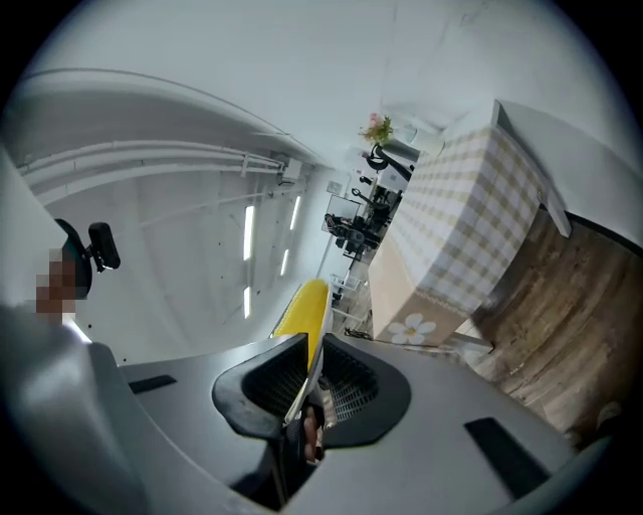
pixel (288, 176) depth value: 2.491 m
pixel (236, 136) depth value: 1.476 m
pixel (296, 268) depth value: 3.956 m
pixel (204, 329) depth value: 2.091 m
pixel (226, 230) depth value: 2.029 m
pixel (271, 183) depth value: 2.515 m
